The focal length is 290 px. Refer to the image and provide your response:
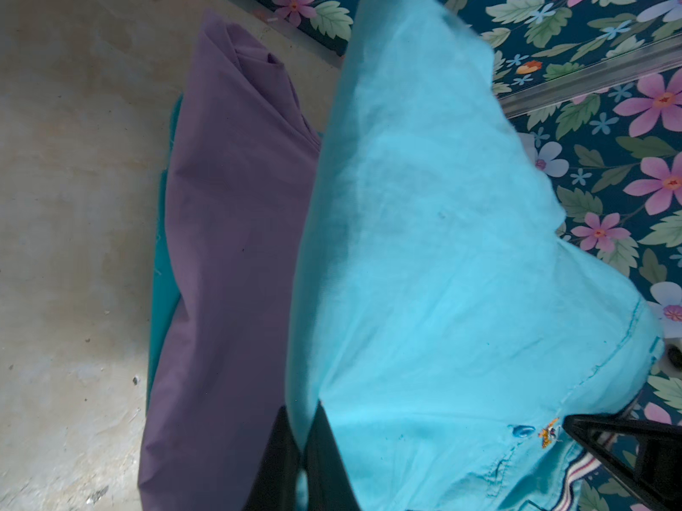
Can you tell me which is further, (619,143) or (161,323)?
(619,143)

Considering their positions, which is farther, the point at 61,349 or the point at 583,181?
the point at 583,181

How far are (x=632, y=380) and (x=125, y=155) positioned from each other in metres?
0.457

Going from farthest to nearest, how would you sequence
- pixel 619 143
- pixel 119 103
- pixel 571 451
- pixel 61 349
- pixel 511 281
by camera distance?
1. pixel 619 143
2. pixel 571 451
3. pixel 119 103
4. pixel 61 349
5. pixel 511 281

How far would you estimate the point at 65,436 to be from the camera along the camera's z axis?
0.195 metres

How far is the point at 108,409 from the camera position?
215mm

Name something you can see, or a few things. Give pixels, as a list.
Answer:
- lilac pants (228, 265)

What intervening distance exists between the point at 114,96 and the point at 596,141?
737 millimetres

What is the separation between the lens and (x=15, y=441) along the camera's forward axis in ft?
0.575

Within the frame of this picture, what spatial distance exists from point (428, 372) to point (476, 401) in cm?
5.9

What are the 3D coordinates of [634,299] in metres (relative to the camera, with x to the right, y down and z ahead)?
(0.230, 0.032, 0.255)

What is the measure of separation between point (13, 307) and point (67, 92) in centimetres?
15.7

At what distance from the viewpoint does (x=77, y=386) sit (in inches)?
7.90

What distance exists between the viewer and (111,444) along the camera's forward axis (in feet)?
0.712

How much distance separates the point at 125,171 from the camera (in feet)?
0.744

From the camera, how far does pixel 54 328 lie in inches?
7.55

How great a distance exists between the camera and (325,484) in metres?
0.061

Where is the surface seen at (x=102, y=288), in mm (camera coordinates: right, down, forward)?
(-196, 25, 213)
